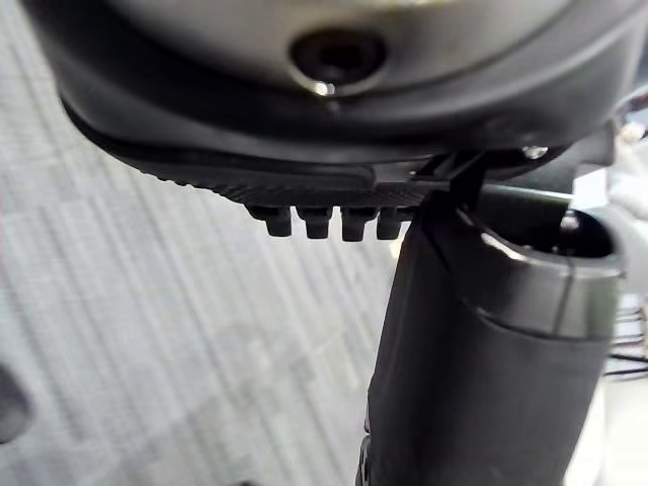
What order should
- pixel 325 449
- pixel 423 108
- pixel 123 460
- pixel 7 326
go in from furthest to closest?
pixel 325 449
pixel 123 460
pixel 7 326
pixel 423 108

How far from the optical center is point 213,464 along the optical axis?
63.5cm

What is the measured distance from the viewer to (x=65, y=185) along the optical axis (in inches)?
21.04

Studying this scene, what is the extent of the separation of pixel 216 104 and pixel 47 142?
0.715 metres

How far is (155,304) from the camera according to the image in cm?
60.7

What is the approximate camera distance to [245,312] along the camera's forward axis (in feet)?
2.463

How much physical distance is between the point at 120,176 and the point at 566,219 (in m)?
0.739

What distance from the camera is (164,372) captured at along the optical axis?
598 mm

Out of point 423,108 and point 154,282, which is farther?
point 154,282

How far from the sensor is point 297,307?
0.865m

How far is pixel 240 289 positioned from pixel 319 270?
0.270 m

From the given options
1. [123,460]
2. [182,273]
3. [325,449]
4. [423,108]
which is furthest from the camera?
[325,449]

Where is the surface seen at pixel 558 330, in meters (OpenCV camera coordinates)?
(0.033, 0.010, 0.044)

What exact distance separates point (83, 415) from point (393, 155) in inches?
26.91

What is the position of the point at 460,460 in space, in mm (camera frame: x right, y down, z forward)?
(22, 37, 55)

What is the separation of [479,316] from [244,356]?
2.494 ft

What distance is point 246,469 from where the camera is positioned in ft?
2.268

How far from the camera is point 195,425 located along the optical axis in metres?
0.623

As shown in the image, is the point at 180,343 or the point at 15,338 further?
the point at 180,343

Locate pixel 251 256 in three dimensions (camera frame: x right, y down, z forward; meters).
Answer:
(-0.224, -0.008, 0.783)

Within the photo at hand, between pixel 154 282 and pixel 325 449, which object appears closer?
pixel 154 282

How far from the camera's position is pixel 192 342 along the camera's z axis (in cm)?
64.8
